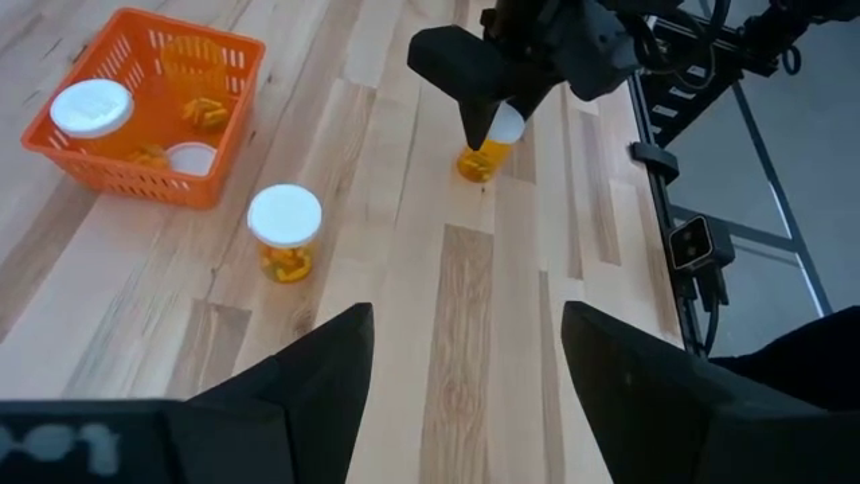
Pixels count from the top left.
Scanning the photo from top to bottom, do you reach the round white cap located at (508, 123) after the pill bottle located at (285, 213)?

no

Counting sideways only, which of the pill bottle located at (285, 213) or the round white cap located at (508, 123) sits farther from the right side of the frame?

the pill bottle

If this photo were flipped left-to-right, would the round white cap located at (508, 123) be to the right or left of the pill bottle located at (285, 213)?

left

